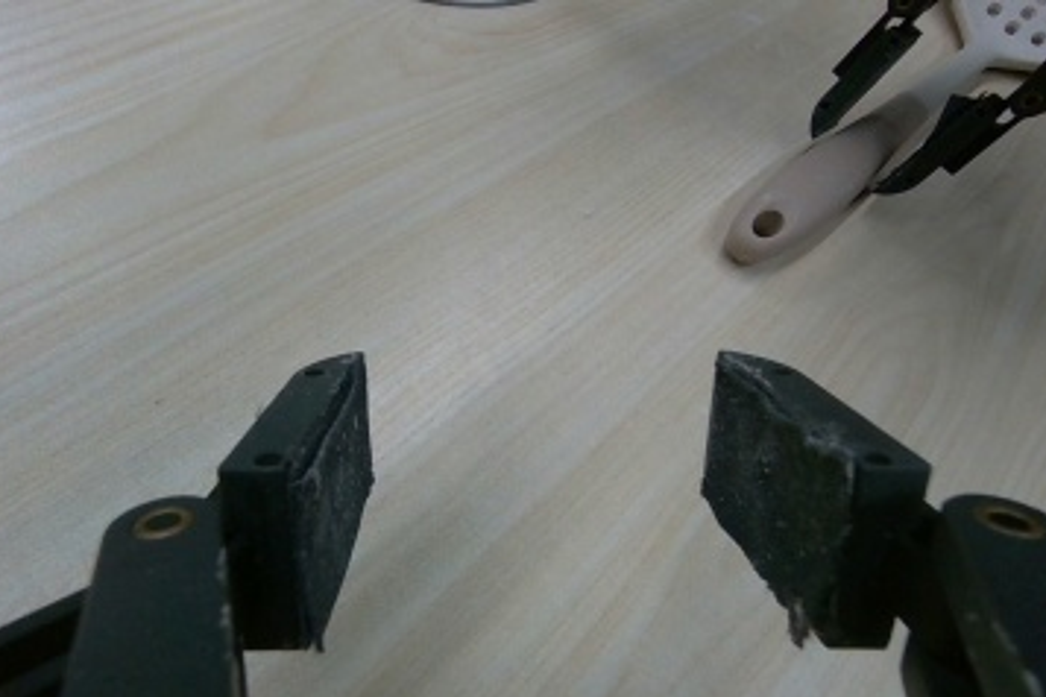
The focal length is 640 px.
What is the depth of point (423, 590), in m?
0.14
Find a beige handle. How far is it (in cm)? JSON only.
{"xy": [818, 183], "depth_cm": 22.4}
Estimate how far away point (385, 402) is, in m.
0.16
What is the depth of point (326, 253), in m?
0.18
